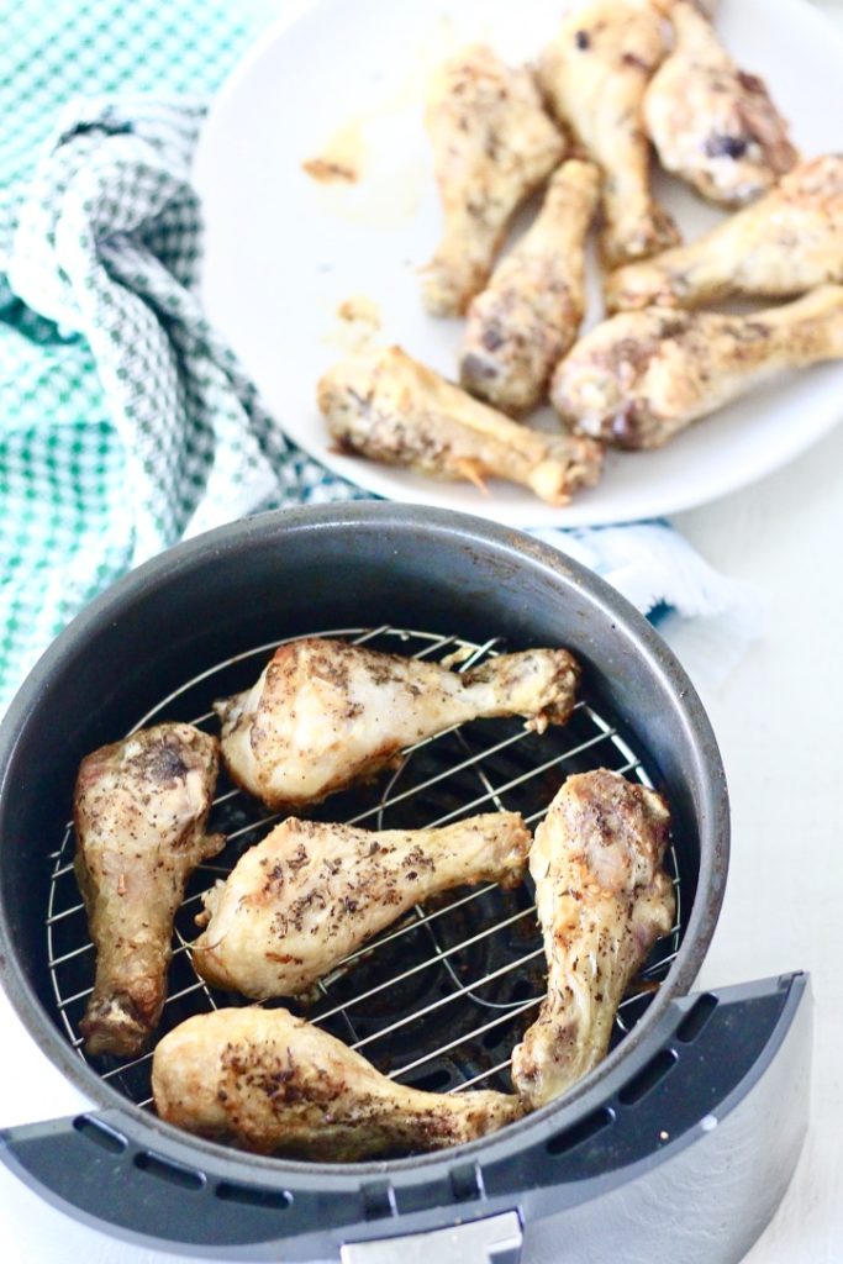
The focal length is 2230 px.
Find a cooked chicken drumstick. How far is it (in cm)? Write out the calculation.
Pixel: (304, 1093)
Endpoints: (152, 1064), (516, 1117)
Apparent size = √((516 - 152)² + (1117 - 1064)²) = 368 px
Actual size ≈ 10.8 cm
Distance from the camera = focal length × actual size / apparent size = 2230 × 10.8 / 368 = 65.4 cm
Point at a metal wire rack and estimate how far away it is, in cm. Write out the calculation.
Pixel: (441, 944)
Endpoints: (52, 969), (674, 848)
Apparent size = √((674 - 52)² + (969 - 848)²) = 634 px
Actual size ≈ 20.9 cm
Distance from the camera = focal length × actual size / apparent size = 2230 × 20.9 / 634 = 73.5 cm
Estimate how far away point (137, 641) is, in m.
0.73
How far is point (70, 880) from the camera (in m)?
0.74
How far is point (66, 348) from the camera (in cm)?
89.0
